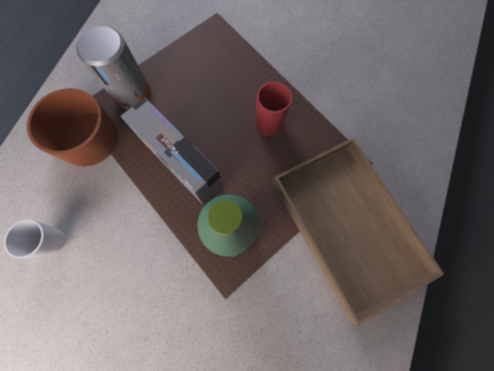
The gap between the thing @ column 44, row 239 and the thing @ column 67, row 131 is 0.096 m.
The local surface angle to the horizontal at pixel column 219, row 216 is 0°.
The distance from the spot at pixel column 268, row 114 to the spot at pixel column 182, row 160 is 0.144 m.
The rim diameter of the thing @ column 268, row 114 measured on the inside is 0.047 m.
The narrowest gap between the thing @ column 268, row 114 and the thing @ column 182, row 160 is 0.113 m.
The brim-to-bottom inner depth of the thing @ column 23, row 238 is 0.057 m.
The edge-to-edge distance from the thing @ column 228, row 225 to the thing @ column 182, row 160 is 0.030 m.
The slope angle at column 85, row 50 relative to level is 0°.
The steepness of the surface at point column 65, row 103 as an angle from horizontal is 87°.
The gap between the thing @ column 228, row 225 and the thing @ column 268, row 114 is 0.143 m.
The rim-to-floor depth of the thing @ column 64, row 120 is 0.062 m.
